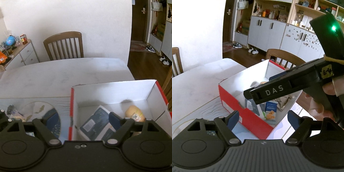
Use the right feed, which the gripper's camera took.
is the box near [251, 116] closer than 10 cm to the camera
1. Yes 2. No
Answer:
2. No
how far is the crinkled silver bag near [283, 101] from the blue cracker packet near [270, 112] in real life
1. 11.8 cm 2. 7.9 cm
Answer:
2. 7.9 cm
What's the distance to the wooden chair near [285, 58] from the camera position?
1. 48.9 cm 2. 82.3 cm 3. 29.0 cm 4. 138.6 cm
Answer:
2. 82.3 cm
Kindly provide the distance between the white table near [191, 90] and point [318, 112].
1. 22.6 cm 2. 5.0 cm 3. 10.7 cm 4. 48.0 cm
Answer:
4. 48.0 cm
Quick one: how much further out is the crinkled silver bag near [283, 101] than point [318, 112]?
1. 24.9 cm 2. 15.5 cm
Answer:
1. 24.9 cm
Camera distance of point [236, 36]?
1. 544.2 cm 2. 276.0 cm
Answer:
2. 276.0 cm
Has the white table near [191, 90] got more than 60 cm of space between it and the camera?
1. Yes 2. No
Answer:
2. No
